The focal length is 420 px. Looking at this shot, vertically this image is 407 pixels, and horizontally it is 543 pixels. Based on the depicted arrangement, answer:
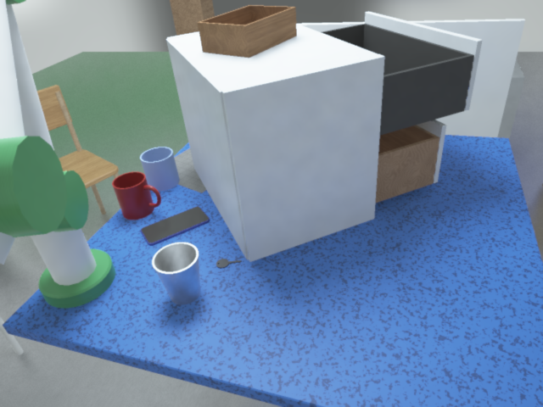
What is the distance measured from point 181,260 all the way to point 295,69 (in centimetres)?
40.9

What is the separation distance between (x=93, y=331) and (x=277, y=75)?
55.3 cm

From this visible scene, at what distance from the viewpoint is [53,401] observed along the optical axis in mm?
1675

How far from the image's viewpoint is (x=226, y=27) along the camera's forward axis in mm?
806

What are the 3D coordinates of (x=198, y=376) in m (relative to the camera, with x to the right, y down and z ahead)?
(-0.115, 0.273, 0.664)

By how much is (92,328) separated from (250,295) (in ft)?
0.950

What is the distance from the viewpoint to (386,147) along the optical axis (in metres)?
1.132

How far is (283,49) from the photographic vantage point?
841mm

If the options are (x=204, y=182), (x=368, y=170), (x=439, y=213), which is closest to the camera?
(x=368, y=170)

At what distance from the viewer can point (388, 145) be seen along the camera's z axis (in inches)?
44.19

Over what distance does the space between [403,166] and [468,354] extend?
43.0 cm

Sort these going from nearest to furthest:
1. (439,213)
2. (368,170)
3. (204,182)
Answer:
1. (368,170)
2. (439,213)
3. (204,182)

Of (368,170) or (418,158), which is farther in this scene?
(418,158)

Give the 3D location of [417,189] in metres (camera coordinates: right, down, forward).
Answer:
(0.354, -0.034, 1.029)

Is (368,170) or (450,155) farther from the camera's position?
(450,155)

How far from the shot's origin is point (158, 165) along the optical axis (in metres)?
1.083

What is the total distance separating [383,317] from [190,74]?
59.4 centimetres

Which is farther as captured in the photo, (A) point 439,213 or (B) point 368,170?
(A) point 439,213

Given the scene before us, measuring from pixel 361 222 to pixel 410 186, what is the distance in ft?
0.507

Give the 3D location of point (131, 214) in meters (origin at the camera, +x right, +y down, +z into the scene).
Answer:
(-0.338, 0.026, 1.016)

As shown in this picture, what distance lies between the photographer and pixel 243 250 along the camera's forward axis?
87.1 centimetres

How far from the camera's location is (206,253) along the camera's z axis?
2.956ft

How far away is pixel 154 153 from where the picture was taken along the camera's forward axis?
1150mm
